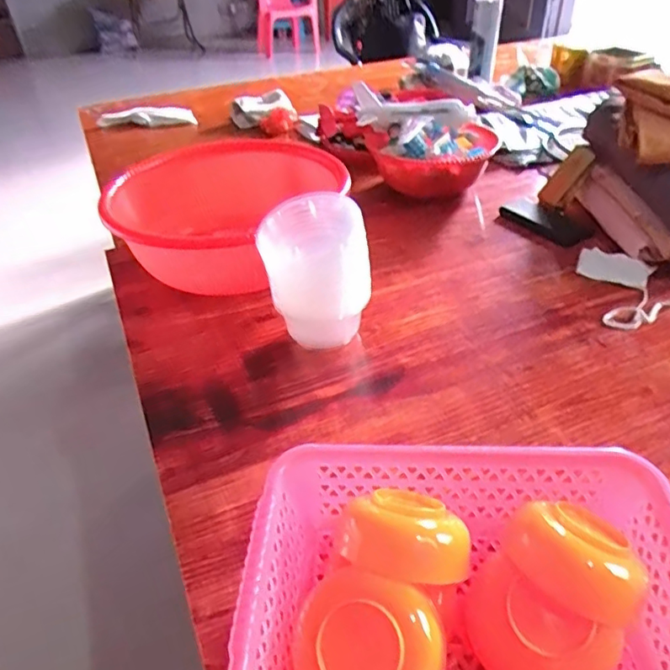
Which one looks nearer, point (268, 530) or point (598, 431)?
point (268, 530)

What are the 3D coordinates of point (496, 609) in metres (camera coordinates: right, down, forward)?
(0.112, 0.192, 0.388)

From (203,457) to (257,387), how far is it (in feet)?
0.36

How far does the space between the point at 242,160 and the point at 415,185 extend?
309 mm

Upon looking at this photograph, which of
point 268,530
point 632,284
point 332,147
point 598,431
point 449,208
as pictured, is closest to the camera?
point 268,530

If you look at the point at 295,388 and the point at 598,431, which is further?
the point at 295,388

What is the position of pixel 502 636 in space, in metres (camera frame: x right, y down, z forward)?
(0.114, 0.205, 0.378)

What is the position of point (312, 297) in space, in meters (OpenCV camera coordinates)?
(-0.026, -0.043, 0.644)

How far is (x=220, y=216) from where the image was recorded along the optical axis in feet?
3.52

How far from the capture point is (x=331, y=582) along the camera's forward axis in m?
0.39

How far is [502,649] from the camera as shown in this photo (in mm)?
376

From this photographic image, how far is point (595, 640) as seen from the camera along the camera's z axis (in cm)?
35.8

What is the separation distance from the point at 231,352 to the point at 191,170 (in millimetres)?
414

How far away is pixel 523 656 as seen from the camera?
14.44 inches

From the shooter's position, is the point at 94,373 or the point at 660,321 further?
the point at 94,373

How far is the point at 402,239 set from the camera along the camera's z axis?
0.91 metres

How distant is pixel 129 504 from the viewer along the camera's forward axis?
1.52 metres

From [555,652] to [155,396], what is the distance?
46.7cm

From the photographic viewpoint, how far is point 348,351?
687 mm

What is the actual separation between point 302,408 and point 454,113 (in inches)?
26.98

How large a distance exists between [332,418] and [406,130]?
65.2 cm

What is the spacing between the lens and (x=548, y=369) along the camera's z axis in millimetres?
638

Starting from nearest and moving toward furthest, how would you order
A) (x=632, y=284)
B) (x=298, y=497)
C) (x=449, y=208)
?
1. (x=298, y=497)
2. (x=632, y=284)
3. (x=449, y=208)
